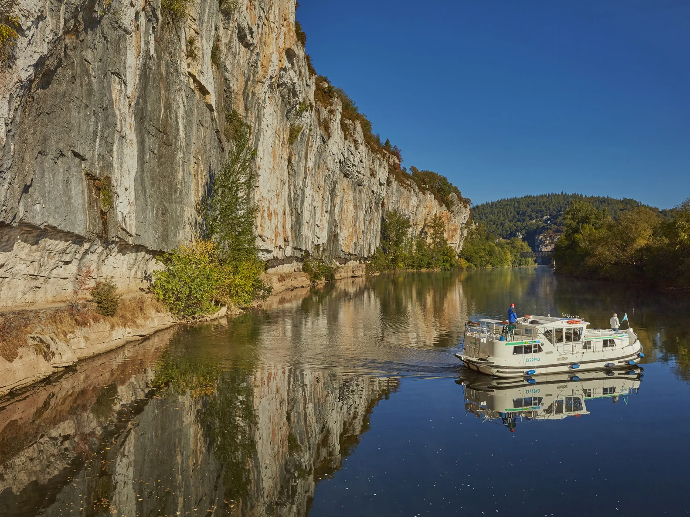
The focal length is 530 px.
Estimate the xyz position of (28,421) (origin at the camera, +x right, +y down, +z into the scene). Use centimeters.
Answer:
(-974, 503, 1630)

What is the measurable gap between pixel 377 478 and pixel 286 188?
172 feet

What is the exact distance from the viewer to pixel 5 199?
1857cm

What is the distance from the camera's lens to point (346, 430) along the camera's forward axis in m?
16.7

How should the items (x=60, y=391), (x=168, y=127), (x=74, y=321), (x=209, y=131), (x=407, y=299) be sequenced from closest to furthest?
(x=60, y=391) → (x=74, y=321) → (x=168, y=127) → (x=209, y=131) → (x=407, y=299)

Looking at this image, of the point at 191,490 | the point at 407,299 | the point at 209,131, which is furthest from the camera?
the point at 407,299

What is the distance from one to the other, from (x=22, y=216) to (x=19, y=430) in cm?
861

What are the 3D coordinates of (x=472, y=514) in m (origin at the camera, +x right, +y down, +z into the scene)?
(2.75, 5.52, 11.32)

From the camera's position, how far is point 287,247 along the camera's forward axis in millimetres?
66002

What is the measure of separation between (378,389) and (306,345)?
8947 millimetres

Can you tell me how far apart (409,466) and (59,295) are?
19.0 m

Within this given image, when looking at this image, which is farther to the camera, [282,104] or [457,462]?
[282,104]

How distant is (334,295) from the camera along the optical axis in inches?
2453

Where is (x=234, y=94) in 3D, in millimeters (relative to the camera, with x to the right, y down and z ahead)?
(-9710, -14404, 46211)

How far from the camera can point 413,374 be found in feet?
77.2

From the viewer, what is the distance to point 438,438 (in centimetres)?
1586

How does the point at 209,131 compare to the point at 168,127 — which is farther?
the point at 209,131

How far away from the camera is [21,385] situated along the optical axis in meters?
19.0

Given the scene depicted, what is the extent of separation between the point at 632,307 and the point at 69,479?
4765cm

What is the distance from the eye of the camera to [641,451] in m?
14.8

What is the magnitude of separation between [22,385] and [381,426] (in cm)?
1301

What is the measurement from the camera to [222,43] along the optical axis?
42.7 meters

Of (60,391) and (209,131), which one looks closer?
(60,391)
